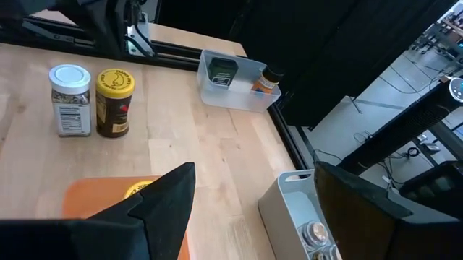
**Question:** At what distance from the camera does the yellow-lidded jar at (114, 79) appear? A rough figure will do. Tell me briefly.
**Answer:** 32 cm.

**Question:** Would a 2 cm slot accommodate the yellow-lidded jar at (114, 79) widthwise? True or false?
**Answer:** false

